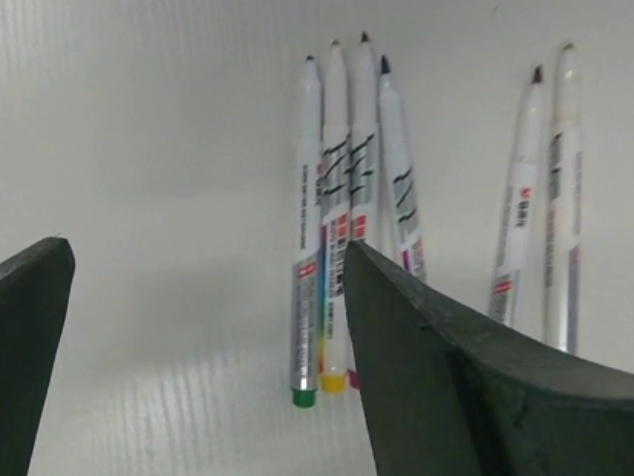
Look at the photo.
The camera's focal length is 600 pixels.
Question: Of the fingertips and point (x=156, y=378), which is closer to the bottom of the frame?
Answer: point (x=156, y=378)

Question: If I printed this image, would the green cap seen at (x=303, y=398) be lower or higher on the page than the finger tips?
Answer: lower

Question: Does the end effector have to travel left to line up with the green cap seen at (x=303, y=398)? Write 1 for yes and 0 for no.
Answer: 0

